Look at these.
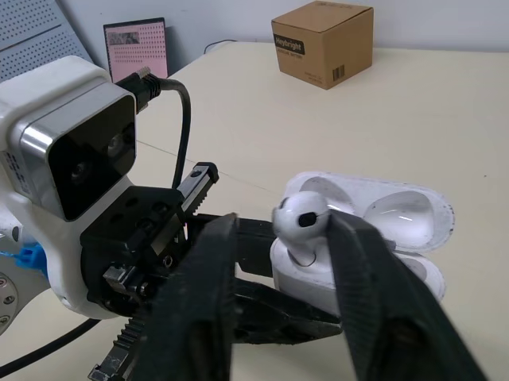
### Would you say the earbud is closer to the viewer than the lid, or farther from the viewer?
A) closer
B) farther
A

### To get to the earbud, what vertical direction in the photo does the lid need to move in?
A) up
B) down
B

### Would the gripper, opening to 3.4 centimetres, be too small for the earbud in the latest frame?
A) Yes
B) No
B

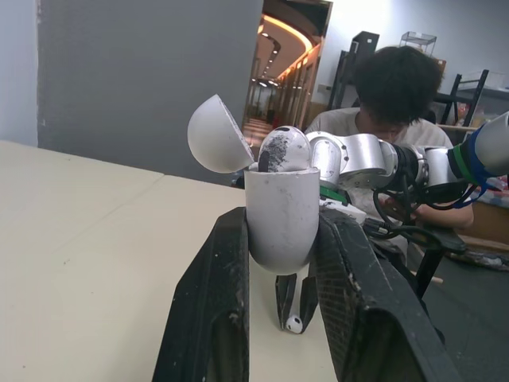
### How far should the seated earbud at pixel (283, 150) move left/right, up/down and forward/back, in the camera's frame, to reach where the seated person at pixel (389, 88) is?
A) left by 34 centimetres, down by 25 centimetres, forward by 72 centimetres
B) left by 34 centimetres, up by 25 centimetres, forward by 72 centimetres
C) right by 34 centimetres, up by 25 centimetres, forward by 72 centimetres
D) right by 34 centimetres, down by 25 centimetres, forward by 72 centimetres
C

